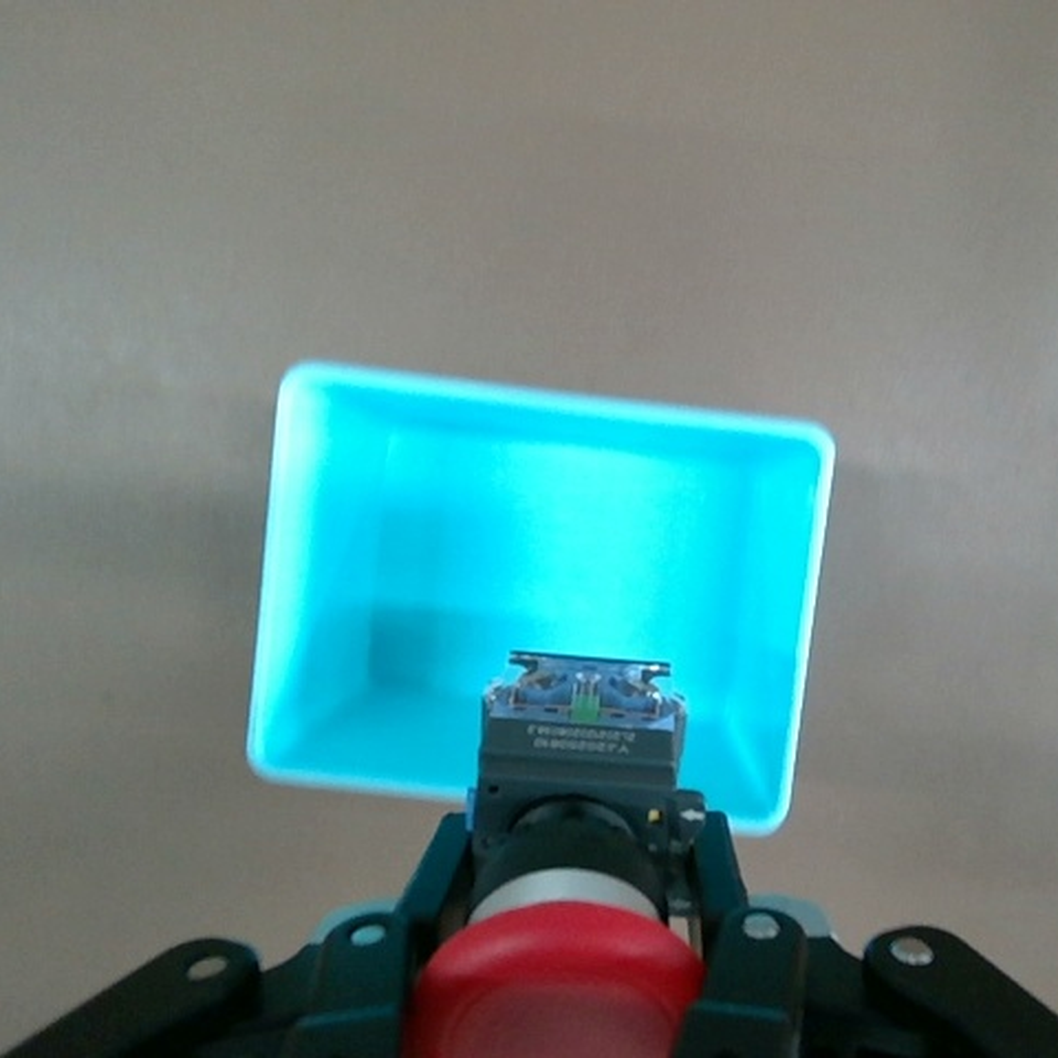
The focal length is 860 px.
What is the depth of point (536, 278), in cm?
28.4
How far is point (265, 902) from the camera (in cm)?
29.7
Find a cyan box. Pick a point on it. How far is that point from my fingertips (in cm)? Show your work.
Where the fingertips would meet: at (585, 861), depth ≈ 16.4 cm
Cyan box: at (463, 523), depth ≈ 28.9 cm
Ahead = object depth − fingertip depth = 28.9 − 16.4 = 12.5 cm
Right of the fingertips ≈ -4.9 cm
Down from the fingertips ≈ -6.7 cm
Straight-line distance = √(ahead² + right² + down²) = √(12.5² + (-4.9)² + (-6.7)²) = 15.0 cm
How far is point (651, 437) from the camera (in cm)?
25.3
